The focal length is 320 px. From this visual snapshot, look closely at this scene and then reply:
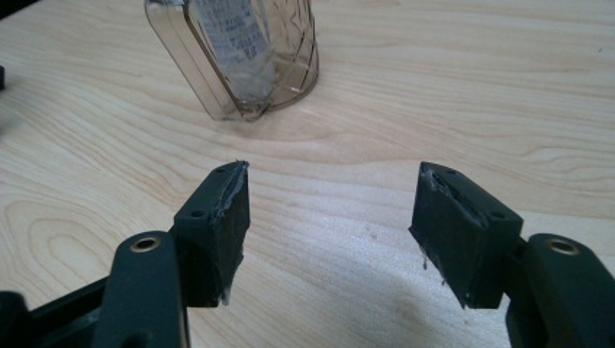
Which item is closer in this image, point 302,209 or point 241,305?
point 241,305

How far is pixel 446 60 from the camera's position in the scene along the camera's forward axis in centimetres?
20.8

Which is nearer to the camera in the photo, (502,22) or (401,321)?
(401,321)

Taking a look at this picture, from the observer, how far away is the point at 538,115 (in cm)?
16.5

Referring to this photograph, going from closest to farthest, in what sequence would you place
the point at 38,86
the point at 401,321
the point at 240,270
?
the point at 401,321, the point at 240,270, the point at 38,86

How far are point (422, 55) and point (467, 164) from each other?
3.85 inches

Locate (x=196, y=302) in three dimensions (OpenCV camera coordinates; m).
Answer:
(-0.026, 0.031, 0.075)

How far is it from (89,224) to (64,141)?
0.091 m

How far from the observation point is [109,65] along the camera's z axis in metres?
0.285

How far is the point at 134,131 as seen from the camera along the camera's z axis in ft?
0.708

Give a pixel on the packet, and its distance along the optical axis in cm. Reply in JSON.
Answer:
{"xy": [235, 44], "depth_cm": 16.2}

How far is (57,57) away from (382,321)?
15.20 inches

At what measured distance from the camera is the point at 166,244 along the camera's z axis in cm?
6.5

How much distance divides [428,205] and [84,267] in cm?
16.2

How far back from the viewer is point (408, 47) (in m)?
0.224

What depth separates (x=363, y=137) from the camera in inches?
6.94

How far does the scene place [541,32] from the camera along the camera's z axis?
0.210 m

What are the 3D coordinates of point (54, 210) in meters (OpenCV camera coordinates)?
(-0.146, 0.022, 0.181)
